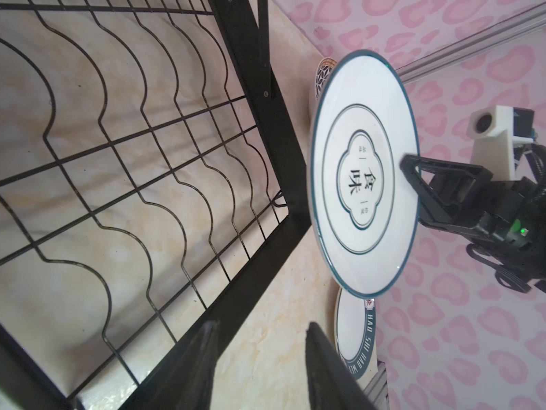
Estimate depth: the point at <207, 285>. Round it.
Maybe 24 cm.

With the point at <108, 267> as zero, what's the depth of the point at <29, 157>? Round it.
Close to -3 cm.

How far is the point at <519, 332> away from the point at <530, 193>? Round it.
They're about 45 cm apart.

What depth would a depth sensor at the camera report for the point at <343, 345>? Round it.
It's roughly 46 cm from the lens.

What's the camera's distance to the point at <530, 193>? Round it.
Maybe 23 cm.

